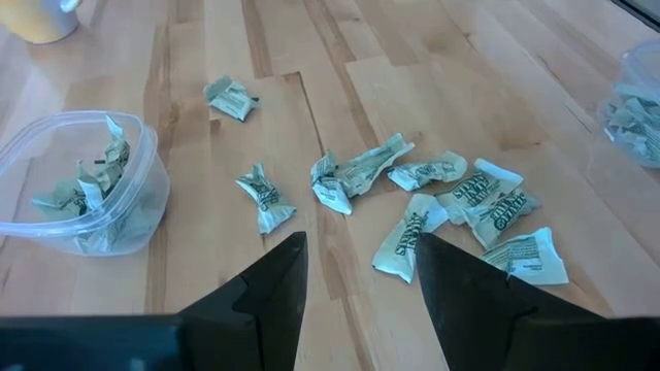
<question>Should the hand be moved left or right to match up with the packet at x=425, y=216? Tell me briefly.</question>
<answer>I'd say right.</answer>
<question>How far in the gripper's pointing direction does the packet at x=425, y=216 lie beyond the fingertips in cm? Tell me briefly.</question>
<answer>I'd say 9.9 cm.</answer>
